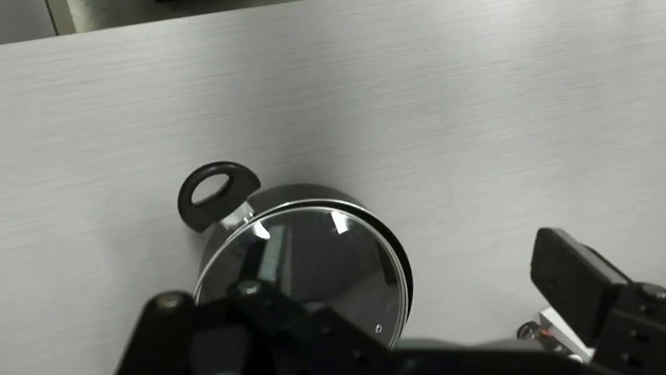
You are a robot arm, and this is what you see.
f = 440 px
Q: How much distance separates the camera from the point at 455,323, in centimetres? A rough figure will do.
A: 68 centimetres
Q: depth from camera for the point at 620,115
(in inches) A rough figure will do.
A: 26 inches
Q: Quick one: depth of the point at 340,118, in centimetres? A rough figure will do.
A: 56 centimetres
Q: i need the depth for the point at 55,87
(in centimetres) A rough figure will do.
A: 47 centimetres
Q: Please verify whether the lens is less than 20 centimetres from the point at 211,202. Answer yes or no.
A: no
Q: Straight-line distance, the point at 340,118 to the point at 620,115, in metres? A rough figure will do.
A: 0.42 metres
